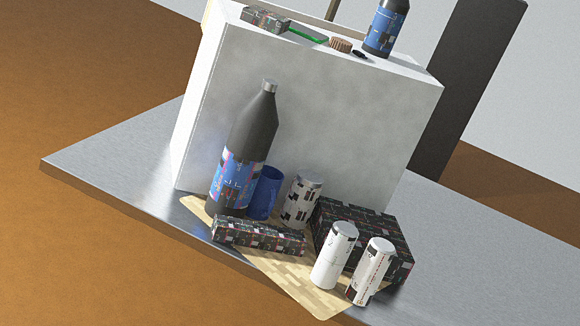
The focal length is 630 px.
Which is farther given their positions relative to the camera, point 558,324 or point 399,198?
point 399,198

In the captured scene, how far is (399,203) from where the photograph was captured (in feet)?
5.608

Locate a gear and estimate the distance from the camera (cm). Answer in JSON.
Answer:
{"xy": [340, 44], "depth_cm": 131.8}

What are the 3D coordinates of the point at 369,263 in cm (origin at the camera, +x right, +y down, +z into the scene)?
(14.9, 18.8, 116.9)

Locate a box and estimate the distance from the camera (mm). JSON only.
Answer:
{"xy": [257, 235], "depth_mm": 1246}

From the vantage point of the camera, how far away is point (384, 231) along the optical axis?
1381 millimetres

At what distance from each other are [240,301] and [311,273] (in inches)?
55.45

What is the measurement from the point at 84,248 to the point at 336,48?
1.621m

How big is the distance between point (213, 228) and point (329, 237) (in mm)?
232

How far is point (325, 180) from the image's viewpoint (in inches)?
56.13

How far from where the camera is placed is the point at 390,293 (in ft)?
4.232

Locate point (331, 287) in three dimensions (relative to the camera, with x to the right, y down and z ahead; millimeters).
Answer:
(80, 242, 1216)

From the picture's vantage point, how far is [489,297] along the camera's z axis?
1.422 meters

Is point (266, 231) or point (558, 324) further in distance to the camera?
point (558, 324)

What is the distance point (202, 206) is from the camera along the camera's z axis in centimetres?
133.3

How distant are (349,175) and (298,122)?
189 millimetres

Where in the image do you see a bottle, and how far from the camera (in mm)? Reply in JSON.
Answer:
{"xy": [244, 154], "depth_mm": 1236}

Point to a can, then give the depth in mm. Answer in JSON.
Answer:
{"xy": [370, 271], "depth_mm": 1173}

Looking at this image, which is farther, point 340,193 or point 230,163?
point 340,193

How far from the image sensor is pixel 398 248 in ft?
4.385

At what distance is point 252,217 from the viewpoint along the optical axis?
4.453 feet
